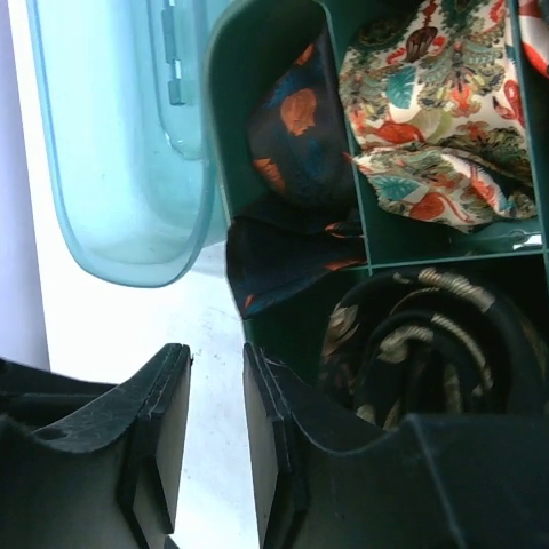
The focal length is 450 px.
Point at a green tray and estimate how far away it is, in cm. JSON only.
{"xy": [257, 39], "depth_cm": 20.3}
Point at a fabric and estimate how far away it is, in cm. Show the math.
Pixel: (428, 340)
Opposite edges: (321, 354), (539, 336)
Span in pixels = sqrt((539 - 321)^2 + (354 - 336)^2) = 219 px
Real span ≈ 6.7 cm
Distance = focal length * real span / span in pixels = 450 * 6.7 / 219 = 13.8 cm
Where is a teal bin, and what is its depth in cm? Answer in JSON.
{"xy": [118, 63], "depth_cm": 42.4}
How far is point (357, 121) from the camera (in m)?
0.17
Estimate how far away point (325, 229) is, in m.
0.21
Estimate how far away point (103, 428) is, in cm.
7.3
